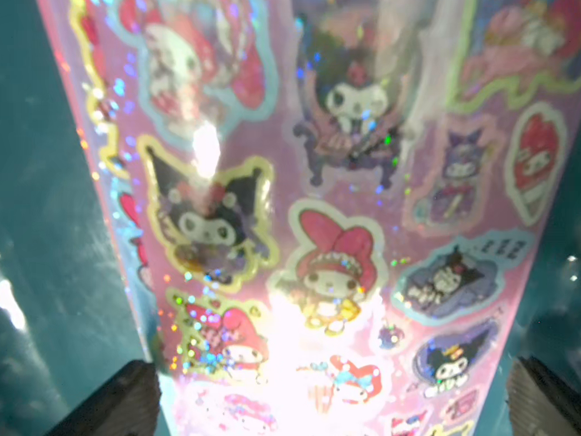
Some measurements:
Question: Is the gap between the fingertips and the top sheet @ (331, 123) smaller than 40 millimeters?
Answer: no

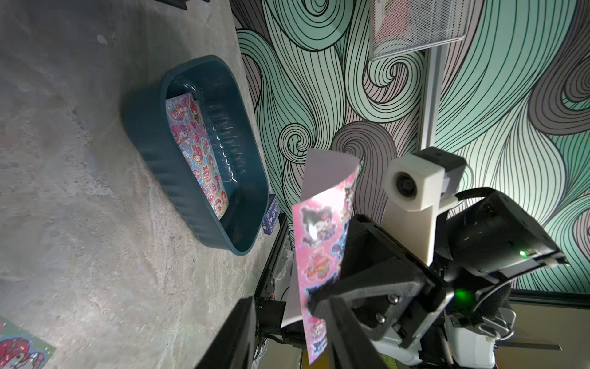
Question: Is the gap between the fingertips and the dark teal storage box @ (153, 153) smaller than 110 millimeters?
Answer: no

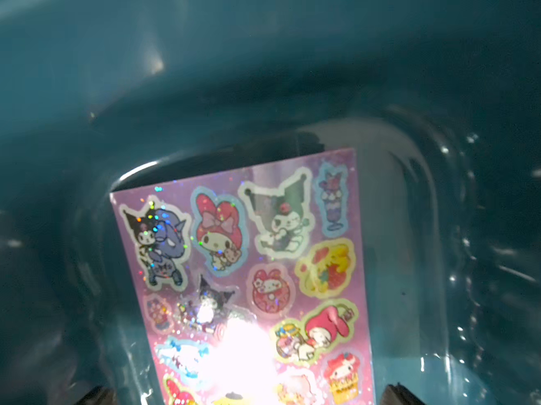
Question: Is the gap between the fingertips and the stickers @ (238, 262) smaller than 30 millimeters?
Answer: no

